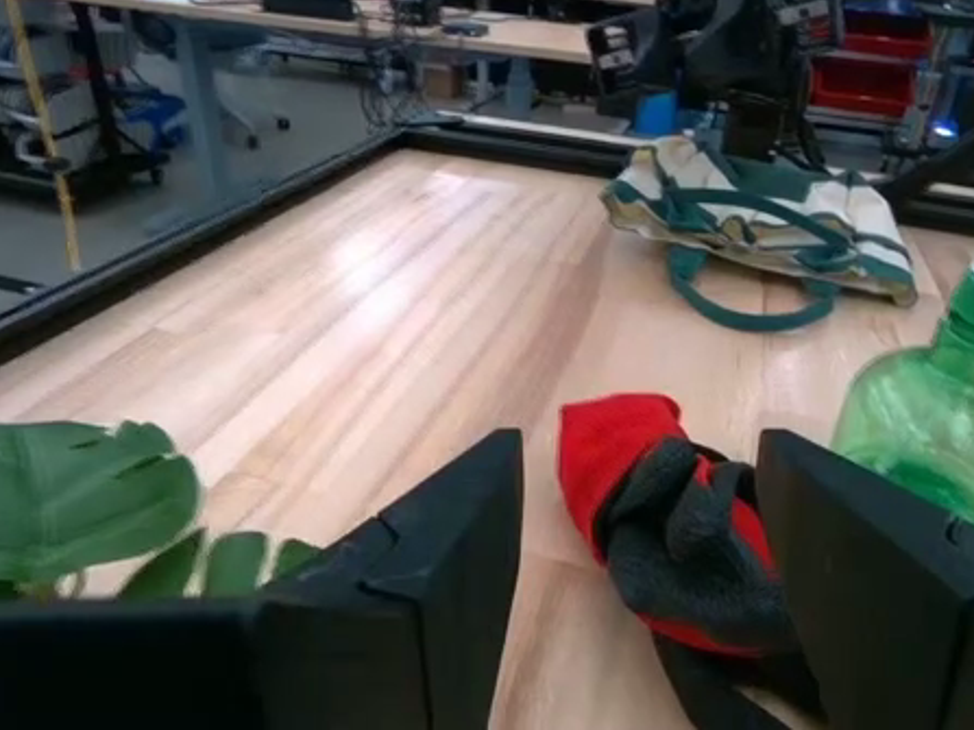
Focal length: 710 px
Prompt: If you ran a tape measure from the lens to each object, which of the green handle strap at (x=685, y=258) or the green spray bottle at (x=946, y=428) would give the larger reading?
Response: the green handle strap

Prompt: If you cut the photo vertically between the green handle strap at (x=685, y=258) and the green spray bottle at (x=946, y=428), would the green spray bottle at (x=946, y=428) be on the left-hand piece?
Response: no

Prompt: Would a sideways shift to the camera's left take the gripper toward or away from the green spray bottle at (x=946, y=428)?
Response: away from

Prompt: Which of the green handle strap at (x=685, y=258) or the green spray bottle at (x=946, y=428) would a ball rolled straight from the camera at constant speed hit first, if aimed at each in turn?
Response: the green spray bottle

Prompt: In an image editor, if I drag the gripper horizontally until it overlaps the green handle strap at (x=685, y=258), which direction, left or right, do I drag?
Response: right

